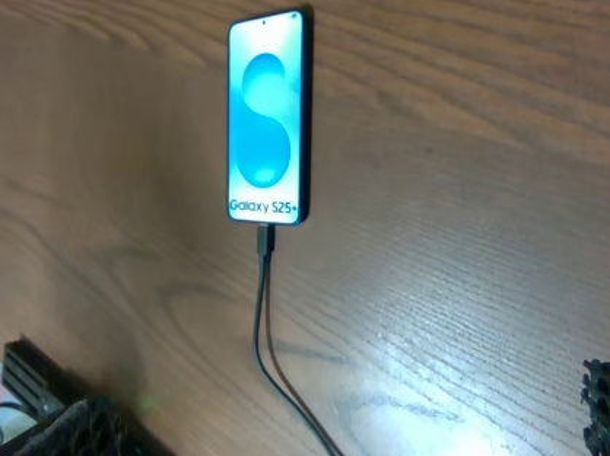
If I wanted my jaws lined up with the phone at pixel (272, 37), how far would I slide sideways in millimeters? left: 48 mm
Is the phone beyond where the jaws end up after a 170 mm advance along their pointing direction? yes
